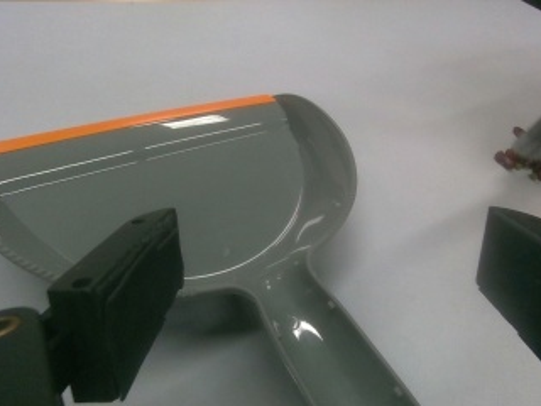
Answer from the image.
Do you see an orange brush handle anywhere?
no
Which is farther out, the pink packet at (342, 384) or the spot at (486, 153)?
not found
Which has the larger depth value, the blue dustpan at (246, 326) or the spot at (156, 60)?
blue dustpan not visible
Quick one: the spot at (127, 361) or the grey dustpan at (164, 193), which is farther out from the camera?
grey dustpan at (164, 193)
